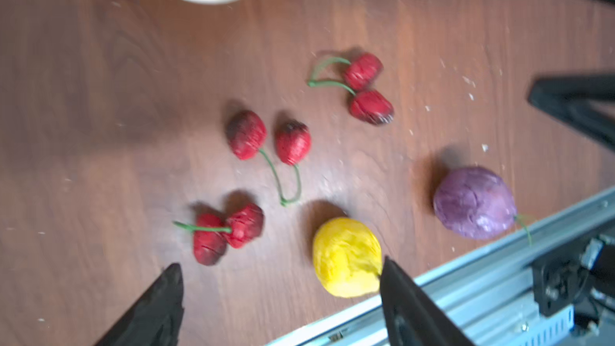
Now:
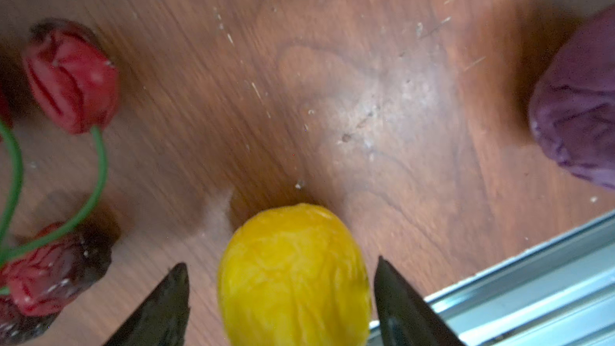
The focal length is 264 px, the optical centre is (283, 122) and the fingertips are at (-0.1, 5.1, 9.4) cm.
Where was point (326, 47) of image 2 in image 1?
[370, 155]
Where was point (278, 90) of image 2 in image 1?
[349, 166]
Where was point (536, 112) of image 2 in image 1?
[436, 200]
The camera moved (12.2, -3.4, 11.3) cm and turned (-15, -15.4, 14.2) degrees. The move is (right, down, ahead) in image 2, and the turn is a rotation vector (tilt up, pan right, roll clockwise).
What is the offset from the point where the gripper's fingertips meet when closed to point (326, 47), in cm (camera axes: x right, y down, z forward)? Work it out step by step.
Match in image 1: (370, 155)
Lens distortion: small
Without the rotation = (370, 155) rotated by (15, 15.4, -14.2) degrees = (458, 50)
Parallax in x = 458 - 326 = 132 px
Pixels from centre = 458 - 283 = 175 px
Depth = (focal length * move right - pixels from centre * move ahead) / parallax = (264 * 12.2 - 175 * 11.3) / 132 = (3220.8 - 1977.5) / 132 = 1243.3 / 132 = 9.4 cm
Right of the camera ≈ 1.5 cm
Down from the camera ≈ -2.5 cm
Offset = (right, down, depth) - fingertips = (1.5, -2.5, 9.4) - (-0.1, 5.1, 9.4) = (1.6, -7.6, 0.0) cm
Between the fingers? no
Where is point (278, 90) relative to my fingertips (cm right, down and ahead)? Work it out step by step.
Match in image 1: (349, 166)
Lens distortion: small
Without the rotation = (349, 166) rotated by (15, 15.4, -14.2) degrees = (433, 69)
Parallax in x = 433 - 278 = 155 px
Pixels from centre = 433 - 283 = 150 px
Depth = (focal length * move right - pixels from centre * move ahead) / parallax = (264 * 12.2 - 150 * 11.3) / 155 = (3220.8 - 1695) / 155 = 1525.8 / 155 = 9.8 cm
Right of the camera = (x - centre x) * depth / focal length = (278 - 283) * 9.8 / 264 = -0.2 cm
Down from the camera = (y - centre y) * depth / focal length = (90 - 122) * 9.8 / 264 = -1.2 cm
Offset = (right, down, depth) - fingertips = (-0.2, -1.2, 9.8) - (-0.1, 5.1, 9.4) = (-0.1, -6.3, 0.4) cm
Between the fingers? no
